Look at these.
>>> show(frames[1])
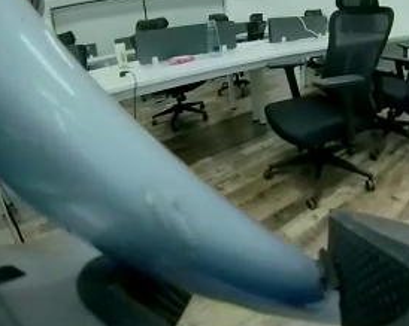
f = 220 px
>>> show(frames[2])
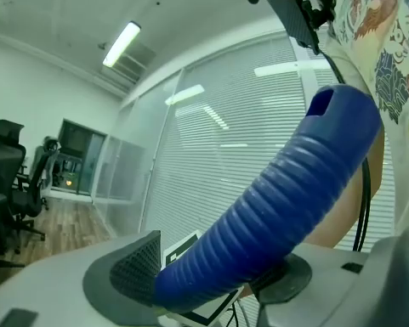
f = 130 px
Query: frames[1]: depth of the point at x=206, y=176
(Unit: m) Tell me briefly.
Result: Close to 1.69 m.
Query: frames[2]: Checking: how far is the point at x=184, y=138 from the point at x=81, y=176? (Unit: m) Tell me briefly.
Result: Around 3.50 m, point to point.
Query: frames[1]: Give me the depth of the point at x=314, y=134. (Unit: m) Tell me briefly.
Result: 0.96 m from the camera.
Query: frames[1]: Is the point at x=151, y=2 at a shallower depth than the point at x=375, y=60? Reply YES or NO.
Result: NO
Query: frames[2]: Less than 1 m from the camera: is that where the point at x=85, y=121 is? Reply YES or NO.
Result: NO
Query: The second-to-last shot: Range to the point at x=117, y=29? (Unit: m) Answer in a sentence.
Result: I'd say 3.96 m.
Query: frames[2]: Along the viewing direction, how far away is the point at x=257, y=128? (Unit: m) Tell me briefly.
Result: Roughly 0.71 m.
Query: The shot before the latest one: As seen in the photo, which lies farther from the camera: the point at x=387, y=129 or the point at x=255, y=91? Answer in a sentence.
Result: I'd go with the point at x=255, y=91.
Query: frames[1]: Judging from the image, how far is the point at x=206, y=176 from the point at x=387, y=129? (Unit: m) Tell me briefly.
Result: Around 1.44 m.
